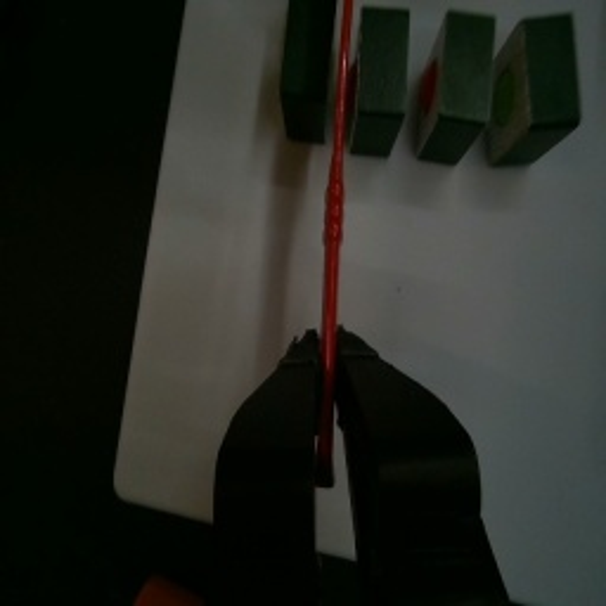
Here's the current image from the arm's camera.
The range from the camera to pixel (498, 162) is 18.0 cm.
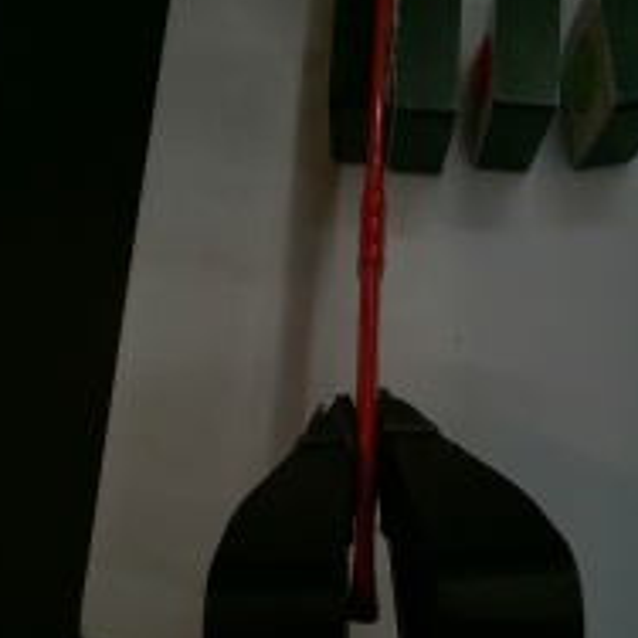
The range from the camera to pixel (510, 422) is 18.7 cm.
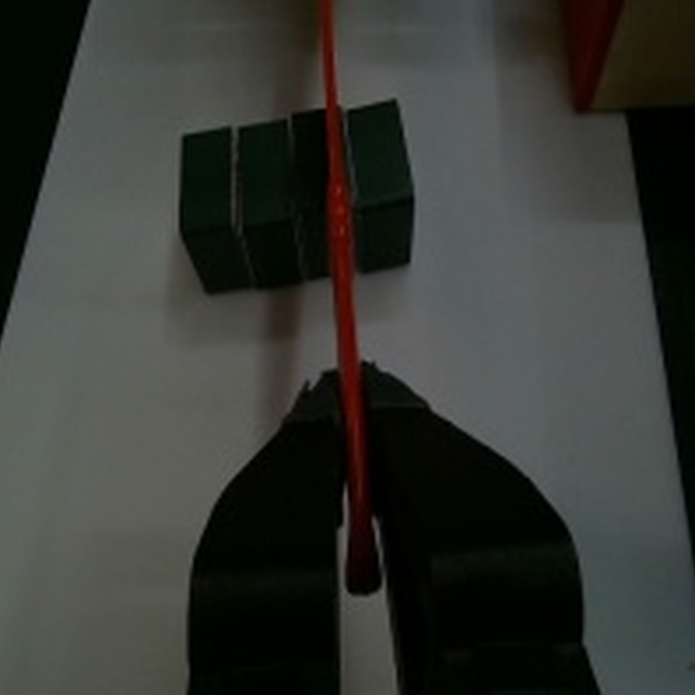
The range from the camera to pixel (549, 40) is 26.2 cm.
